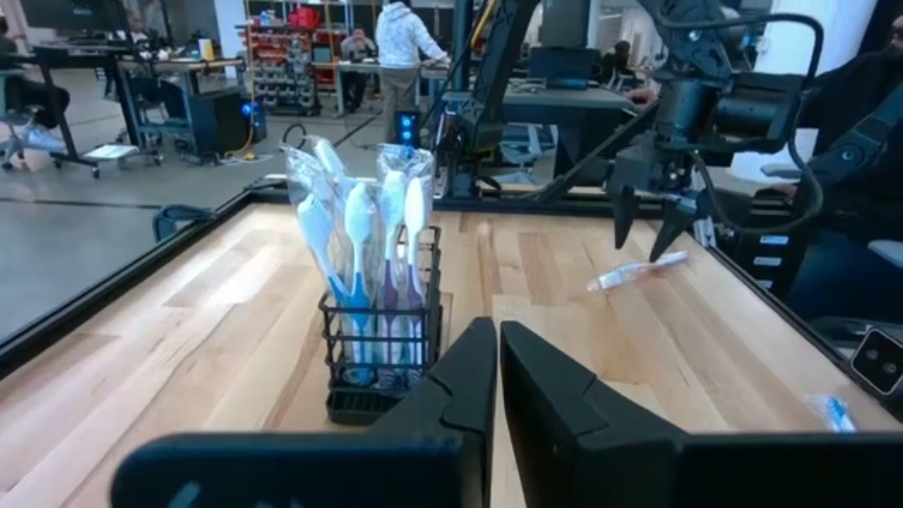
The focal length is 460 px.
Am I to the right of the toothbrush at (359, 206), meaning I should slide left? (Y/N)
Y.
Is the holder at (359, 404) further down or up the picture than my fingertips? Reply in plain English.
In the picture, the holder at (359, 404) appears further down.
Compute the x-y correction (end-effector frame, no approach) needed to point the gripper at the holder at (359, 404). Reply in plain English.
Along its own axes, the gripper should go toward the holder at (359, 404) by 8.2 centimetres left and 16.2 centimetres down.
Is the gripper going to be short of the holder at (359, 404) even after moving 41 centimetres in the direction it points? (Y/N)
N.
